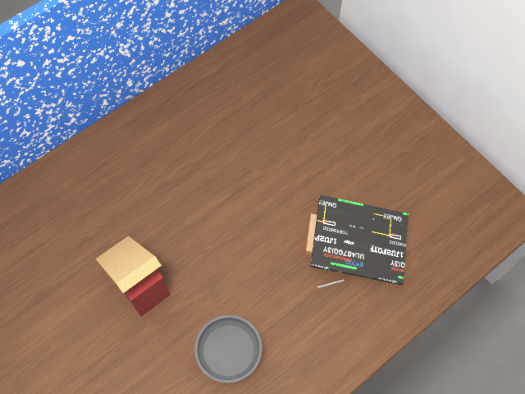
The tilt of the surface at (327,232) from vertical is 81°.
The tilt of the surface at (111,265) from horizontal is 53°.
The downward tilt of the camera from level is 65°.
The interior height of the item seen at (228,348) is 0.6 inches.
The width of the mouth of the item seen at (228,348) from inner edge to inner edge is 3.8 inches.
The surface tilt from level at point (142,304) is 90°.
